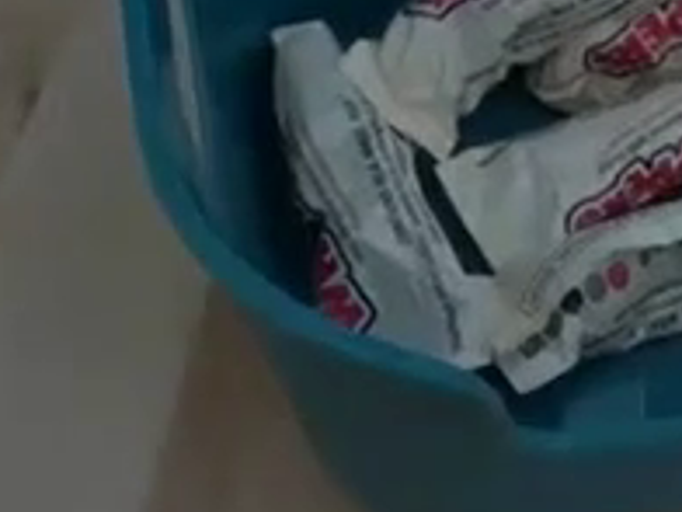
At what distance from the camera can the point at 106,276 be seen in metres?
0.220

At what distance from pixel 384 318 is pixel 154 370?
0.047 m

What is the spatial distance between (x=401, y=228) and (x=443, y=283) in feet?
0.040

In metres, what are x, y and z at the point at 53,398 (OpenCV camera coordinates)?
(-0.049, 0.025, 0.204)

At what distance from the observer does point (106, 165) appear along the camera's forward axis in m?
0.236

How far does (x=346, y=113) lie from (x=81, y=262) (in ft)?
0.194

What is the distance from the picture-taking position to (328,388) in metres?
0.131

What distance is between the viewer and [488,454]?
0.132 m

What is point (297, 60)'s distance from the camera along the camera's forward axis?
20.8cm

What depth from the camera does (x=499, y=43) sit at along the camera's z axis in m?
0.217

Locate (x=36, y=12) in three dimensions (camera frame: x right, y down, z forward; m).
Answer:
(-0.064, -0.051, 0.264)

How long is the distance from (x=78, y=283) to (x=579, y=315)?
0.094 meters

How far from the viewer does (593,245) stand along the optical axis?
0.605ft

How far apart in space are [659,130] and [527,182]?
0.027 metres

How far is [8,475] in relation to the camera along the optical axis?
19.5cm

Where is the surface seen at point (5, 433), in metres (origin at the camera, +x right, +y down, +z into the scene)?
(-0.056, 0.031, 0.201)

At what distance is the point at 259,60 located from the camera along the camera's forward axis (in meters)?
0.231
